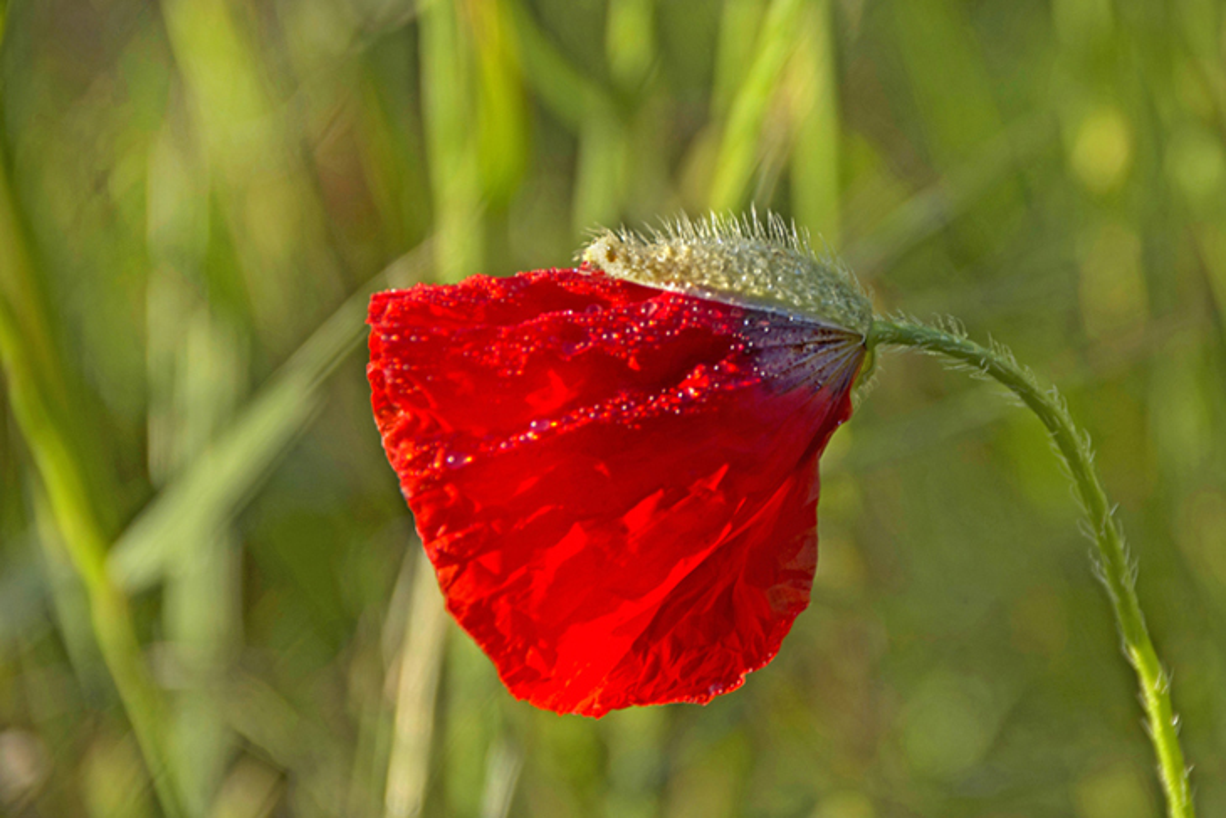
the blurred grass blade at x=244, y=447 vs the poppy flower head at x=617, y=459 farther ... The blurred grass blade.
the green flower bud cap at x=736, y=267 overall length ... 2 centimeters.
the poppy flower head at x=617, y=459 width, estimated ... 3 centimeters.
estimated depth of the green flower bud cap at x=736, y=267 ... 11 centimeters.
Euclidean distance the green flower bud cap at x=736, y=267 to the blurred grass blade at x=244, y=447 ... 7 centimeters.
